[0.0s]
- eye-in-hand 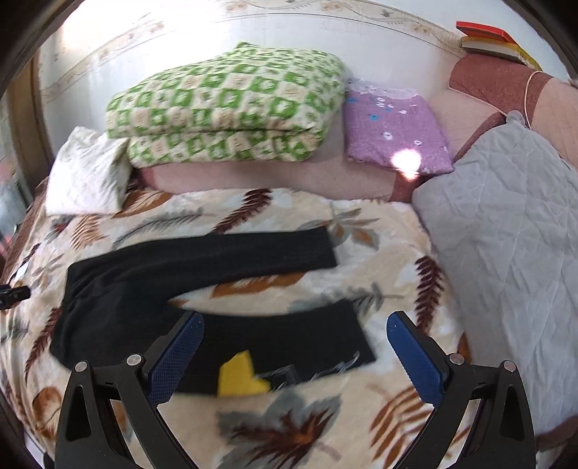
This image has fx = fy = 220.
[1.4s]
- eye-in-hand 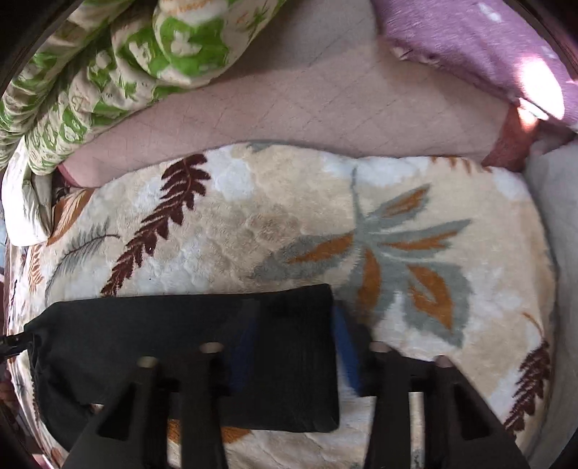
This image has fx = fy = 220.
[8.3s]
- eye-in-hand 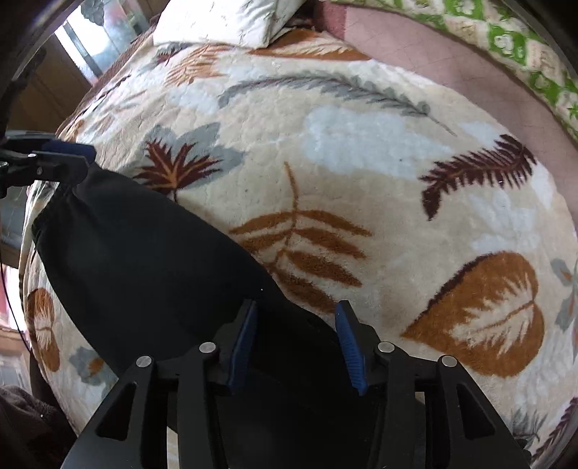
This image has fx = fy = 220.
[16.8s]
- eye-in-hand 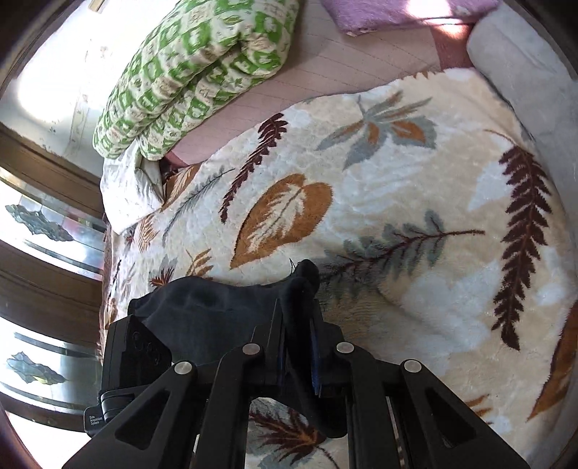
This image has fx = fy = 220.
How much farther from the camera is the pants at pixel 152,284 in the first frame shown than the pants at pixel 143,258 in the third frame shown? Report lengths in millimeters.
174 millimetres
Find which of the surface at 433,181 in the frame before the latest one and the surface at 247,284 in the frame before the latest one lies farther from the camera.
the surface at 433,181 in the frame before the latest one
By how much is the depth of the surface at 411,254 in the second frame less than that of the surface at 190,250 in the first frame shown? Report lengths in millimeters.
213 millimetres
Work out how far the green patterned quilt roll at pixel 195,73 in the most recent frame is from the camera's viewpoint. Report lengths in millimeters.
207 millimetres
